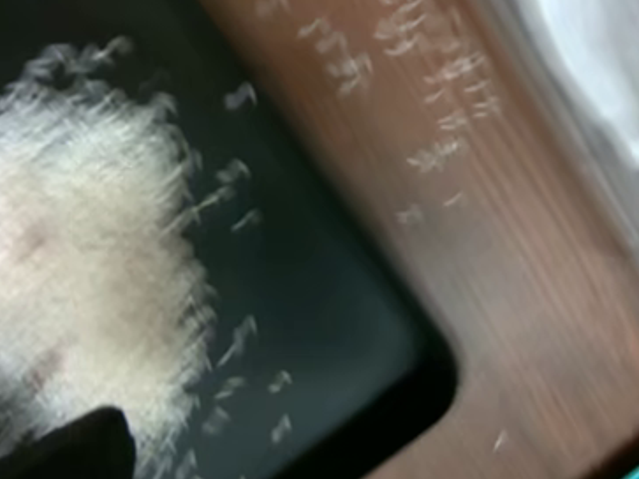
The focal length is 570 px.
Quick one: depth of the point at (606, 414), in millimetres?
About 260 millimetres from the camera.
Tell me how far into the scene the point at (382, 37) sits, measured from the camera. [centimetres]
The camera is 25.2 centimetres from the point at (382, 37).
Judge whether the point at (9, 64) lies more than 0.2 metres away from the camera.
Yes
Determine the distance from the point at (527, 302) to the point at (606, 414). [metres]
0.070 metres
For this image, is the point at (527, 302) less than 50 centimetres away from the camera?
Yes
